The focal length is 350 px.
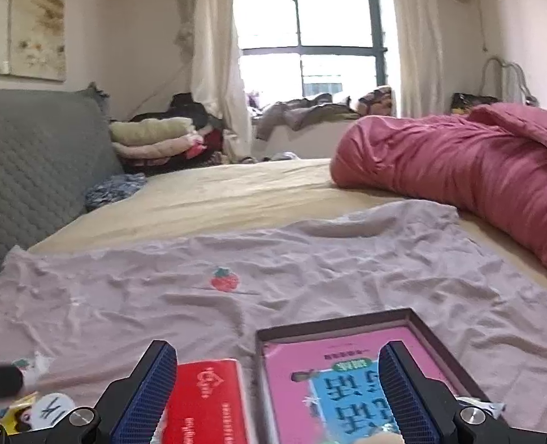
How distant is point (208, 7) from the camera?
2524mm

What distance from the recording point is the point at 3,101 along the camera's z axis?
0.950 meters

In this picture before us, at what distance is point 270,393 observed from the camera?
365 millimetres

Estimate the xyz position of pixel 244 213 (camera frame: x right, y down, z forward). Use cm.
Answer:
(-8.7, -2.7, 106.4)

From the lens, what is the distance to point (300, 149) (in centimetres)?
310.9

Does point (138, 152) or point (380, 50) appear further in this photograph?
point (380, 50)

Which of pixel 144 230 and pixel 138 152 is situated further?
pixel 138 152

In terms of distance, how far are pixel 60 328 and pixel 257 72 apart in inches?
136.78

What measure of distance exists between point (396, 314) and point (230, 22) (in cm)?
284.1

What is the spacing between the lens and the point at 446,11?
2727 millimetres

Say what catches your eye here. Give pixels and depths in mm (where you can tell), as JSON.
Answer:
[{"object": "rolled pink quilt", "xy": [541, 211], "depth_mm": 568}, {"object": "wide bed", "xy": [230, 182]}, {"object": "shallow dark-rimmed tray", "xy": [331, 326], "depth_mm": 457}, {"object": "red tissue pack", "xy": [205, 442], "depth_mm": 219}]

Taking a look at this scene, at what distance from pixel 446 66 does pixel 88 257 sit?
3458mm

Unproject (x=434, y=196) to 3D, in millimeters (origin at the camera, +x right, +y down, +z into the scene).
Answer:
(489, -86, 981)

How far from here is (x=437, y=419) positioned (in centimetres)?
7.3

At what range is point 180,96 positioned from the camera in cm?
279.2

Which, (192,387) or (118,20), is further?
(118,20)

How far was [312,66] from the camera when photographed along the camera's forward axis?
3.571 m

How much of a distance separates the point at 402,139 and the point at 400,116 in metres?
2.053
